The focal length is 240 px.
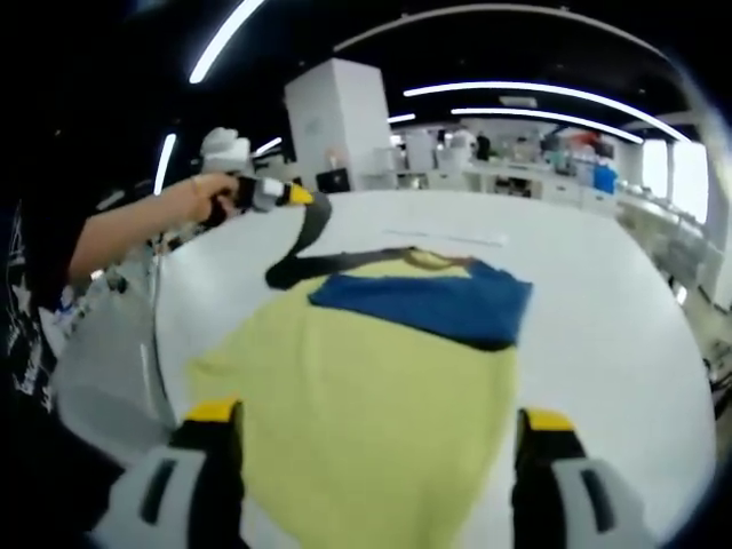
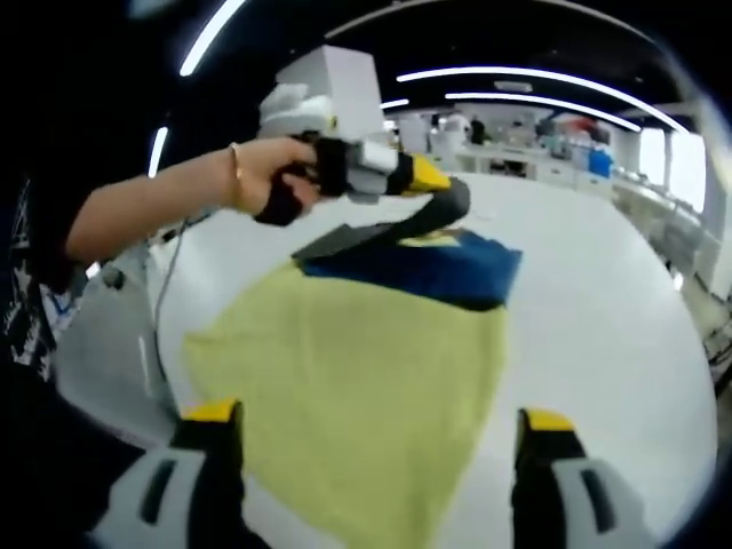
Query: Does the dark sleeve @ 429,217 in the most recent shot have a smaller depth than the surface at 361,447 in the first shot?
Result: Nope.
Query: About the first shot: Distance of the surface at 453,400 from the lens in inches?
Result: 7.1
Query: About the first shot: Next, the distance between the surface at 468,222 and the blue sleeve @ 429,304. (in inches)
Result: 14.9
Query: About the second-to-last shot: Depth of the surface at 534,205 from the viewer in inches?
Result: 26.0
